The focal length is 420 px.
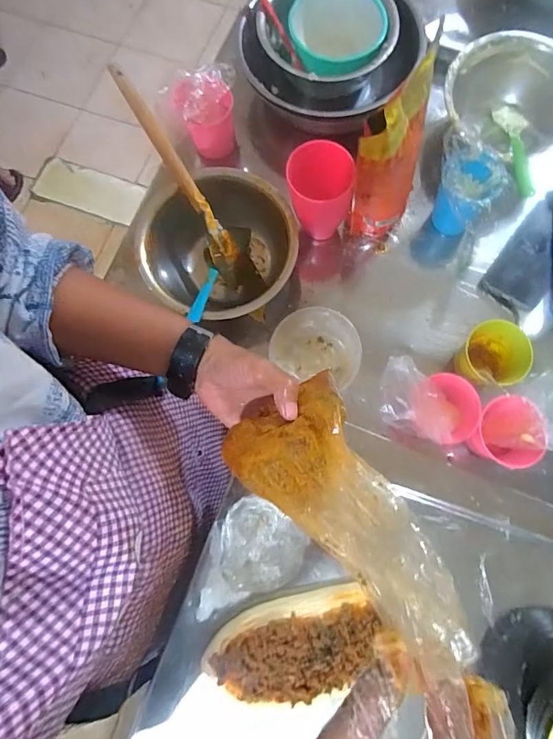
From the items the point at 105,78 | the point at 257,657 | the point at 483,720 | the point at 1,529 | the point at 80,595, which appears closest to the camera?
the point at 483,720

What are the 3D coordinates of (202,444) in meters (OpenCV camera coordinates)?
(-0.084, 0.087, 0.550)

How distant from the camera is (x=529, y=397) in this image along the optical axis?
17.58 inches

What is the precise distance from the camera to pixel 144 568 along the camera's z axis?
0.403 meters

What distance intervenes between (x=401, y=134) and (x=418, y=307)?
24.3 cm

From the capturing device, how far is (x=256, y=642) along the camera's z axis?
0.436 meters

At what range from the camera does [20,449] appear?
25.1cm

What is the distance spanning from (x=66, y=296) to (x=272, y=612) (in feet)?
1.154

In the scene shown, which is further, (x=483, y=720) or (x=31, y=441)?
(x=31, y=441)

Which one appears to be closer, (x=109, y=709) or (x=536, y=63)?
(x=109, y=709)

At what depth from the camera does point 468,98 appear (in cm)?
59.4

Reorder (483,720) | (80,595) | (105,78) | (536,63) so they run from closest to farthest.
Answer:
(483,720) < (80,595) < (536,63) < (105,78)

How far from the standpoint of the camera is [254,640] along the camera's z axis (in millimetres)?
438

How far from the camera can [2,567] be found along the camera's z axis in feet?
0.816

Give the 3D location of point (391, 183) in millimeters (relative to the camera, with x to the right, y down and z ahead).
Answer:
(137, -220, 460)

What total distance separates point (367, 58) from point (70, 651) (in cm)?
69.2

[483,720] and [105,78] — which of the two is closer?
[483,720]

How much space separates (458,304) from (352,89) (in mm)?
362

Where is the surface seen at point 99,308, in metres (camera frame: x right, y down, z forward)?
(-0.143, -0.054, 0.371)

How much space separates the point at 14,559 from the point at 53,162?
1459 millimetres

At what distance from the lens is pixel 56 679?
0.250 metres

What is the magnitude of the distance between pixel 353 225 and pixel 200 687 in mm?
734

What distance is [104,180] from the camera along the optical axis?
54.50 inches
